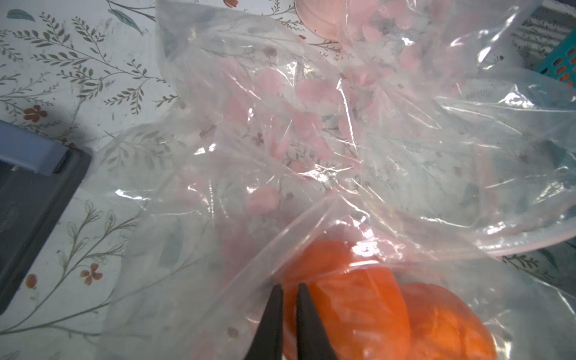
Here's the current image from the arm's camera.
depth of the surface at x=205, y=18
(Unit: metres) About 0.209m
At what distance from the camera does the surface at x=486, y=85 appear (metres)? About 0.254m
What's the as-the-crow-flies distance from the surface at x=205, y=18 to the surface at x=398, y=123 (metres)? About 0.226m
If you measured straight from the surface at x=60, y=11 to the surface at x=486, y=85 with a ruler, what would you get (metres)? About 0.463m
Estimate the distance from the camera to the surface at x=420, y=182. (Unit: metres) About 0.197m
